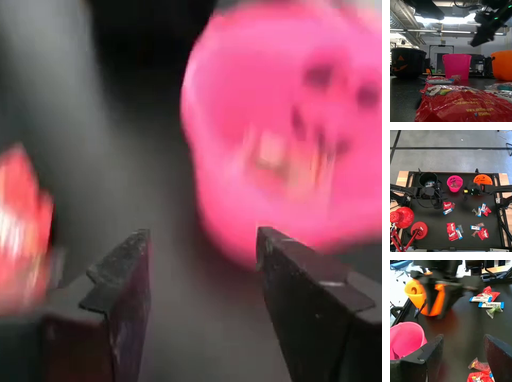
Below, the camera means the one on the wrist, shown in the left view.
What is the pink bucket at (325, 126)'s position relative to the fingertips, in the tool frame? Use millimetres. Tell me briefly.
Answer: Looks like 110 millimetres right, 7 millimetres up and 173 millimetres forward.
